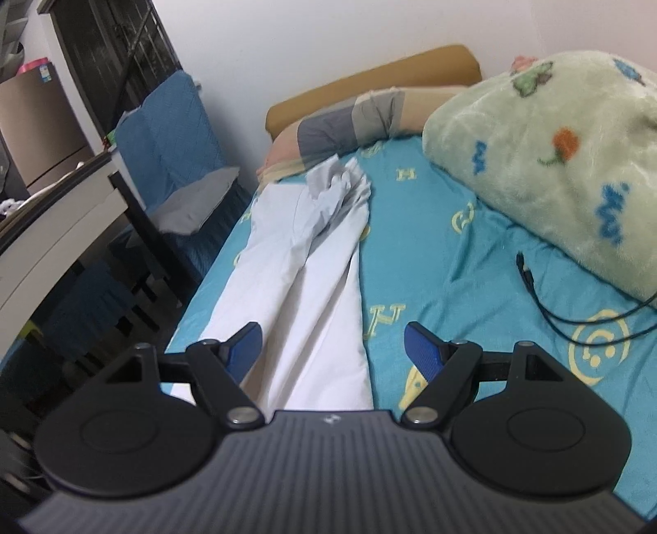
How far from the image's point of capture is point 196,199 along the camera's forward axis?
40.00 inches

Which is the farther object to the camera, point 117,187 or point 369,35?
point 369,35

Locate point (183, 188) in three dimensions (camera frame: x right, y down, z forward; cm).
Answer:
(-66.7, -30.0, 122.5)

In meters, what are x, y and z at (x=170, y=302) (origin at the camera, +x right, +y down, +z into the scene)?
(-0.852, 0.248, 1.425)

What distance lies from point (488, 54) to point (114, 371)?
1.333 m

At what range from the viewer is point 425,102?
0.711 metres

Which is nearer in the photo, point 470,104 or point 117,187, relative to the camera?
point 470,104

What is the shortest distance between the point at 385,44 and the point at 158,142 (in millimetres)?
1086

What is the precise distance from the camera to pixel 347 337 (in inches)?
11.76

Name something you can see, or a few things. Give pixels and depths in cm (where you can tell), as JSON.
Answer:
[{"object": "black cable", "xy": [542, 304]}, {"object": "bedsheet", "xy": [452, 263], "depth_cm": 35.9}, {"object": "green plush blanket", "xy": [554, 156], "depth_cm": 27.6}, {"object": "pillow", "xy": [349, 119], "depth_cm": 78.4}, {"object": "blue-covered chair", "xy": [173, 136], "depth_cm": 114.6}]

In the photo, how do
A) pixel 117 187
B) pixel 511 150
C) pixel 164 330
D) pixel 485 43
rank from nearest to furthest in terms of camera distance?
pixel 511 150, pixel 117 187, pixel 485 43, pixel 164 330

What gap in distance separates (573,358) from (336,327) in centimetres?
25.3

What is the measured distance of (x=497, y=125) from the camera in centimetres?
36.4

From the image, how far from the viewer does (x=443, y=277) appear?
0.353m

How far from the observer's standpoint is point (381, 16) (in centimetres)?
88.3

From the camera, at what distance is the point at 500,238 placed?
1.271ft

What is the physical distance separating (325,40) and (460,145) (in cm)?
89.5

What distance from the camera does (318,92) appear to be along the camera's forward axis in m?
1.050
